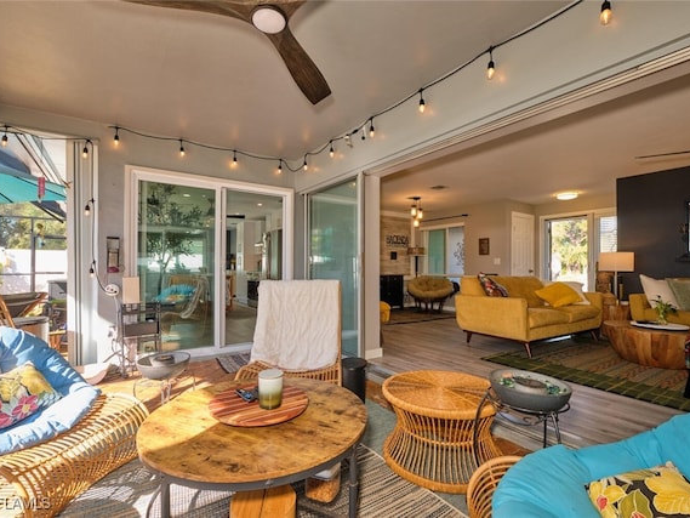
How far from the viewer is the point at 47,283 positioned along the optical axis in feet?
18.9

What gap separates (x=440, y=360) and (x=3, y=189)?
22.2ft

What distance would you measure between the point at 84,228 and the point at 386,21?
3.65 meters

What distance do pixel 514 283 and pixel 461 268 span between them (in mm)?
3621

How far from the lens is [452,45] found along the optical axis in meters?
2.35

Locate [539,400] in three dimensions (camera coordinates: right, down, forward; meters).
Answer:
(0.79, 0.58, 1.33)

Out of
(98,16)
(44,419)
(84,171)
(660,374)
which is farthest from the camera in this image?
(84,171)

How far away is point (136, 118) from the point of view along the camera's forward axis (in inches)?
143

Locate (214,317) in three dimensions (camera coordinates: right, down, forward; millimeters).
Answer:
(-1714, 765, 4440)

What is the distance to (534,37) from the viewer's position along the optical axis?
209 cm

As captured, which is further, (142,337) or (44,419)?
(142,337)

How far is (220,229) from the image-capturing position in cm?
445

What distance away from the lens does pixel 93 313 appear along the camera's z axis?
12.1 feet

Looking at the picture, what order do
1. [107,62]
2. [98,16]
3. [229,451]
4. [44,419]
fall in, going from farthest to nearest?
[107,62] > [98,16] > [44,419] > [229,451]

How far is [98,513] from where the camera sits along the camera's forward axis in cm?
154

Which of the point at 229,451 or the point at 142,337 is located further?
the point at 142,337

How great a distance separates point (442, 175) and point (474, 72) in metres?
2.95

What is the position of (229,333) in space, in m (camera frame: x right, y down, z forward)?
(-1.65, 1.07, 4.87)

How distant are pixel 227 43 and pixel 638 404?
402 centimetres

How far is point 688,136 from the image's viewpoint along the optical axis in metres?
3.62

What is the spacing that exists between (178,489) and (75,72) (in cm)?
316

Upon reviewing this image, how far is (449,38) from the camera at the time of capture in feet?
7.48

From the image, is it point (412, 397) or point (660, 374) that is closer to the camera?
point (412, 397)
